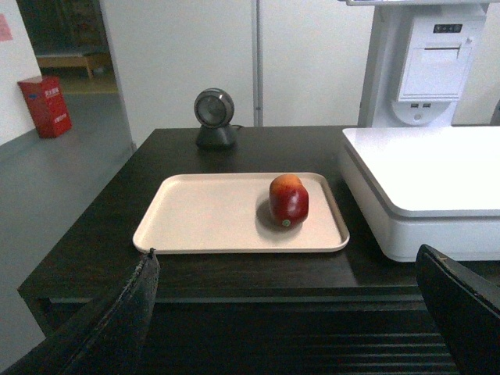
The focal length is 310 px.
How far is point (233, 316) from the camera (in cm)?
38.6
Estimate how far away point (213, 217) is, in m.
0.494
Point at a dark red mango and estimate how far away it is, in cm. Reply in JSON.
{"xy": [287, 199], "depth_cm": 44.1}
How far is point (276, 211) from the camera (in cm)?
43.9
